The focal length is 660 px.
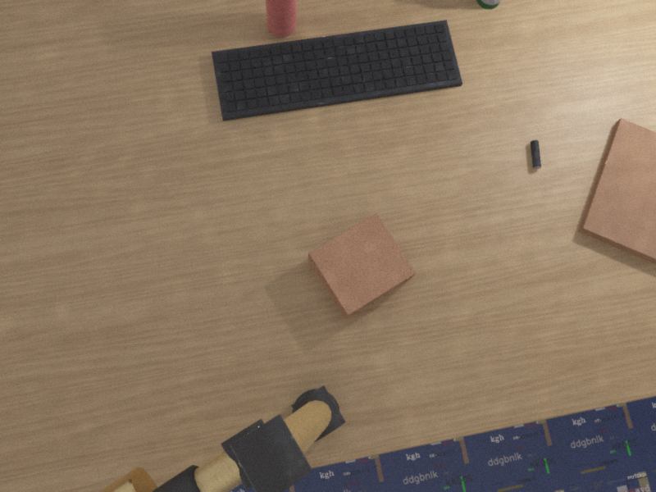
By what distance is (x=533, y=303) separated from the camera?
1.121 m

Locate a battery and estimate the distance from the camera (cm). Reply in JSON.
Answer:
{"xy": [535, 154], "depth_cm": 117.1}

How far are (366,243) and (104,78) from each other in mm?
548

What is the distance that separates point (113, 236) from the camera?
3.620 ft

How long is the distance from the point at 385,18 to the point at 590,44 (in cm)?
38.8

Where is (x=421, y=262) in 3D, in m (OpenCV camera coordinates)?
(0.158, 0.028, 1.126)

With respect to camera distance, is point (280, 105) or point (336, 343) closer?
point (336, 343)

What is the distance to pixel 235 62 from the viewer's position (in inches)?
46.17

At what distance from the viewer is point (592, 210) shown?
1.145 meters

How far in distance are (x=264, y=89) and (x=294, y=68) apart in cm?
6.9

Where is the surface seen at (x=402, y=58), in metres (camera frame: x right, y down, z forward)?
(0.133, -0.337, 1.195)

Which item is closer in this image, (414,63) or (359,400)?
(359,400)

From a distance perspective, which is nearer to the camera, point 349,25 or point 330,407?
point 330,407

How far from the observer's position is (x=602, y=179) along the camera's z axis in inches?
45.65

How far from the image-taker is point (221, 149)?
115.1 centimetres

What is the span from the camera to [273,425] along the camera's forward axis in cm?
62.2

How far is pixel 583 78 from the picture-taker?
1.228 meters

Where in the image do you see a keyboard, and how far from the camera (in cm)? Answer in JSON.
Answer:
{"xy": [334, 70], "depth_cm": 118.1}

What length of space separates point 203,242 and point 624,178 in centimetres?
73.7
